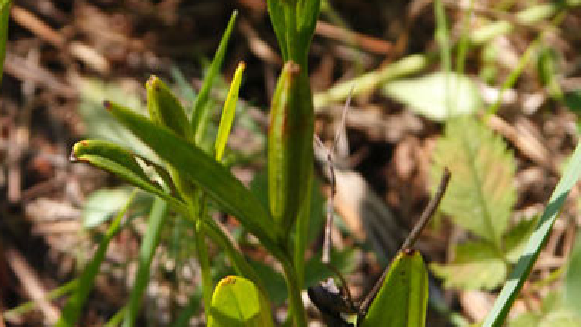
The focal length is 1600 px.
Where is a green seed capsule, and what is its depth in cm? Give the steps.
Position in the image: (290, 145)
Edges: (285, 235), (295, 62)
Size in pixels = √((295 − 285)² + (235 − 62)²) = 173 px
Real size ≈ 1.9 cm
Distance from the camera = focal length × real size ÷ size in pixels = 1600 × 1.9 ÷ 173 = 17.6 cm
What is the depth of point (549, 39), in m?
0.307
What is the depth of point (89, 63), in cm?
31.5
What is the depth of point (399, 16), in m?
0.320
